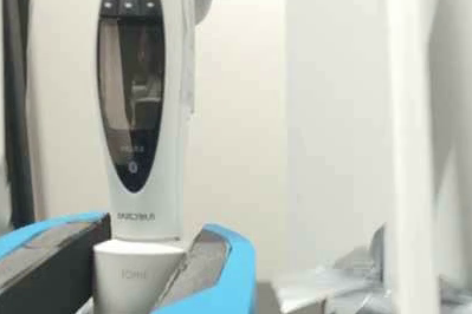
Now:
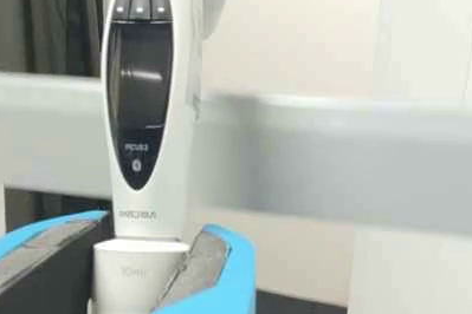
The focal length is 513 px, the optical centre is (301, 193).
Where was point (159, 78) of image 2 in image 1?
moved
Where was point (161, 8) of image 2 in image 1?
moved
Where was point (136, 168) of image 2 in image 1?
moved
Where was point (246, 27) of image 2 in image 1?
hidden
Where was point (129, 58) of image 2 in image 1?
moved
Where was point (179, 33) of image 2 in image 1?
moved
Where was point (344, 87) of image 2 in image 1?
[261, 105]
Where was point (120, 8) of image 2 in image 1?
moved
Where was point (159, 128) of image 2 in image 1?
moved
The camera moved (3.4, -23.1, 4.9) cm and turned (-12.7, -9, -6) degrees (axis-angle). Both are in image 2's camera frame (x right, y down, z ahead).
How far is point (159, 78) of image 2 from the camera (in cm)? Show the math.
Same point in image 1: it moved, so can't triangulate
Depth by eye ≈ 12.3 cm
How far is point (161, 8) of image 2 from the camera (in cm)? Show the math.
Same point in image 1: it moved, so can't triangulate
Depth by eye ≈ 12.0 cm
